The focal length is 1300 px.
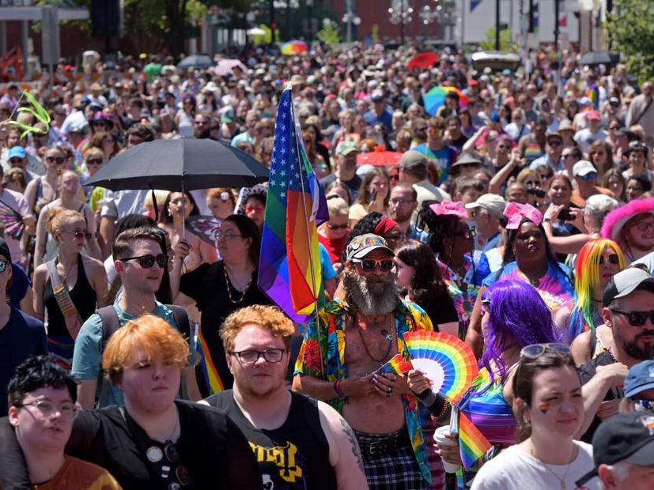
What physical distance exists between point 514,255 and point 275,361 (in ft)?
11.3

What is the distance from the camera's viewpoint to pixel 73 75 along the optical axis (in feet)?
120

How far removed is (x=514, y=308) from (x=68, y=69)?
3691cm

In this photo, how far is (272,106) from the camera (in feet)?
70.7

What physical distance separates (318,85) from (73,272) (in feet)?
85.6

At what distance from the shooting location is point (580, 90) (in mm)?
30695

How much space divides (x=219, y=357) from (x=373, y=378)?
5.09 feet

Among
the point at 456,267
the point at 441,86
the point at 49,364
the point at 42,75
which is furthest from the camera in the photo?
the point at 42,75

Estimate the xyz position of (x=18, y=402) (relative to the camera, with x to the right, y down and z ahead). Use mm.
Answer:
(-953, 487, 4014)

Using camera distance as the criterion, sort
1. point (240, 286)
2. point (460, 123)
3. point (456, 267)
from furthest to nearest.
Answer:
point (460, 123), point (456, 267), point (240, 286)

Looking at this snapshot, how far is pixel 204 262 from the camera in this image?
317 inches

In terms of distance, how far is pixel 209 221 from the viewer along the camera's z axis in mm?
8585

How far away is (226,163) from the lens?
804 cm

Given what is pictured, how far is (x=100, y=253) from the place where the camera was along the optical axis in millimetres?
9232

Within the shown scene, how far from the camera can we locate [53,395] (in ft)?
13.1

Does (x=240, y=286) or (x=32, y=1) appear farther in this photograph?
(x=32, y=1)

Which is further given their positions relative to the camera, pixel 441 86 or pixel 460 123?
pixel 441 86

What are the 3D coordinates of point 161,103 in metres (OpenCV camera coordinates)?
(-3.14, -2.70, 24.71)

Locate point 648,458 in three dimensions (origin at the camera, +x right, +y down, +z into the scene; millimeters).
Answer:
(857, 569, 3460)

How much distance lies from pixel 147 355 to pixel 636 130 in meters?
13.1

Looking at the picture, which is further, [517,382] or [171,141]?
[171,141]

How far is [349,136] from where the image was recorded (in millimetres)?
15782

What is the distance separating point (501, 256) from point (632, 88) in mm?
19888
